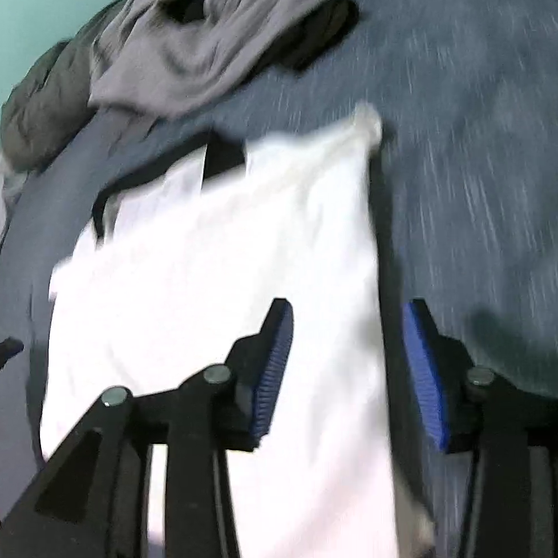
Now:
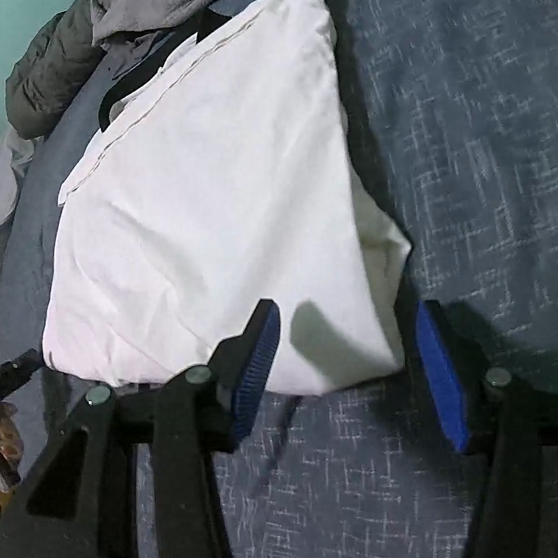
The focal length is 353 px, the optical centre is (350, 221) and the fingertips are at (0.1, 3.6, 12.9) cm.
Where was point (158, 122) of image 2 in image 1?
[159, 270]
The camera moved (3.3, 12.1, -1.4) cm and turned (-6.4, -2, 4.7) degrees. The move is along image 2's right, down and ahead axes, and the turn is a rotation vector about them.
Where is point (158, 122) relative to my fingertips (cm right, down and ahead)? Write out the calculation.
Same point in image 1: (159, 270)
Lens distortion: too large to triangulate
Estimated depth ≈ 26.4 cm
Right of the camera ≈ -16.6 cm
Down from the camera ≈ -8.5 cm
Offset = (right, down, depth) − fingertips = (-16.6, -8.5, 26.4) − (0.1, 3.6, 12.9) = (-16.7, -12.1, 13.5) cm
Is that point where the fingertips would close? no
